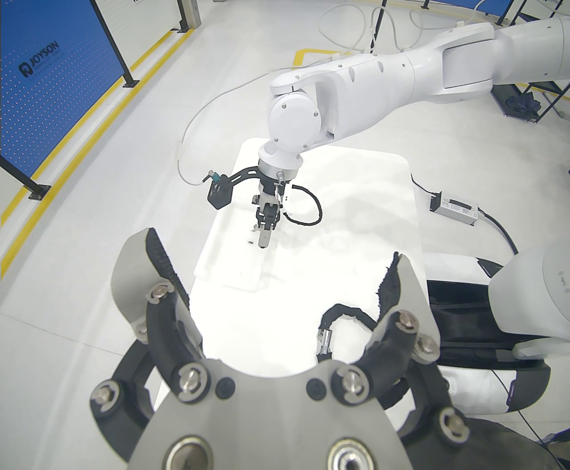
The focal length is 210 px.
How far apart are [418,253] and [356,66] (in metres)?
0.499

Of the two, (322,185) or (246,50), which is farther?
(246,50)

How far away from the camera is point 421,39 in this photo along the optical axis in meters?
2.626

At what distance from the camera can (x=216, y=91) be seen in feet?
6.851

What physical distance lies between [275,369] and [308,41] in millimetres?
3535

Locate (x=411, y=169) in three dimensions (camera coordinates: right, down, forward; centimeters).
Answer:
(105.8, -52.9, 159.2)

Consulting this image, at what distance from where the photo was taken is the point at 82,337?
1.041m

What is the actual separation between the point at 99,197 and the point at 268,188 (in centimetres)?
167.6

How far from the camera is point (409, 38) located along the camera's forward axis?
2642 mm

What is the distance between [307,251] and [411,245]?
29.9 centimetres

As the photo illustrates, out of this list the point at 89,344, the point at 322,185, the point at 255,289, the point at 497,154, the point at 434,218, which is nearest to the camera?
the point at 255,289

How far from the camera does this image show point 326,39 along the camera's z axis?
2.581 metres

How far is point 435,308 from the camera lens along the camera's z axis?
0.852 meters

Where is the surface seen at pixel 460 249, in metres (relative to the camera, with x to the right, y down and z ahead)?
(1.160, 0.062, 1.264)

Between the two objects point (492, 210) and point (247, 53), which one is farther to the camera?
point (247, 53)

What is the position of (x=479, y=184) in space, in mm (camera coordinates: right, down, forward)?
(1547, -405, 1504)

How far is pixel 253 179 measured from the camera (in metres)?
0.706

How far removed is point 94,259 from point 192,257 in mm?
620

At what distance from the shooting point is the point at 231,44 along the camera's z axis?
2.589 m

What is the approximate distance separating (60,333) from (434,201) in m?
2.372

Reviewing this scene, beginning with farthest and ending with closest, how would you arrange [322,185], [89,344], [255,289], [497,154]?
1. [497,154]
2. [89,344]
3. [322,185]
4. [255,289]

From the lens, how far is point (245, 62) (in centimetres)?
235.9

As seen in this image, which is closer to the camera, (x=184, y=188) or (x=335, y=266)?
(x=335, y=266)
